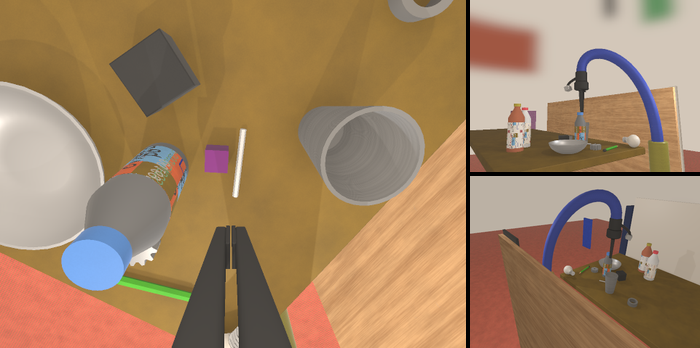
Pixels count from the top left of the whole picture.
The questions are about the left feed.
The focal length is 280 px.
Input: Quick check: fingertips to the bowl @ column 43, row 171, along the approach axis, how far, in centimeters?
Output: 15.3 centimeters
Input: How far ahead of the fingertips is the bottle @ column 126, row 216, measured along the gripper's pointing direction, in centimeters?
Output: 2.3 centimeters
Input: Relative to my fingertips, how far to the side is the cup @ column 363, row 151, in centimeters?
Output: Right by 11.4 centimeters
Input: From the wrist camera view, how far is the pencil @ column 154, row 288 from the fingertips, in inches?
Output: 9.3 inches
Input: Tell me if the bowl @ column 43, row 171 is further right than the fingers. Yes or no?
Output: No
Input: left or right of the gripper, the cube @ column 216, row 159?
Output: Left
